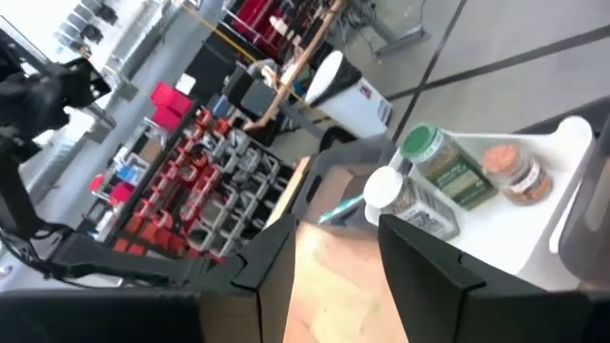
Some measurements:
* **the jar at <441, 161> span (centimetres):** 11.1
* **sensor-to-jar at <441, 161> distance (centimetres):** 30.4
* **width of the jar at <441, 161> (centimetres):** 4.4
